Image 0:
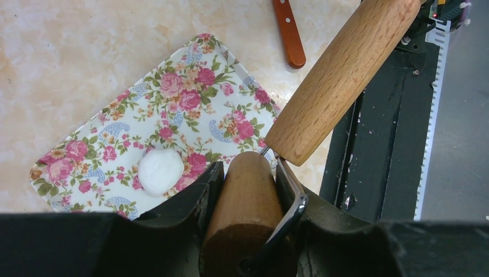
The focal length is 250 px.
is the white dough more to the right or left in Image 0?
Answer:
left
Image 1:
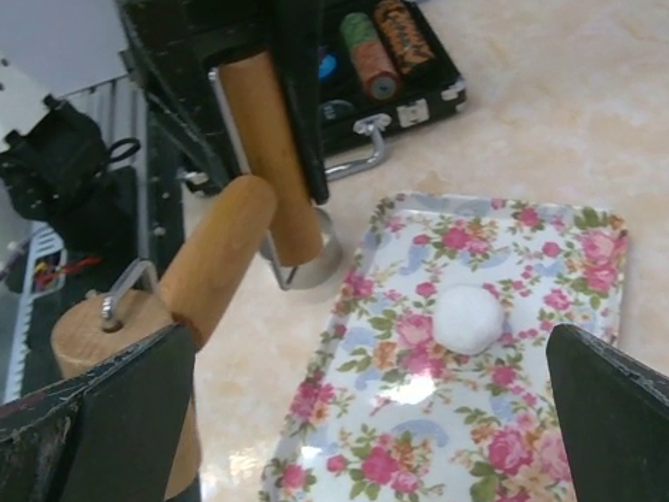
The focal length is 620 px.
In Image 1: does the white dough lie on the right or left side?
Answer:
right
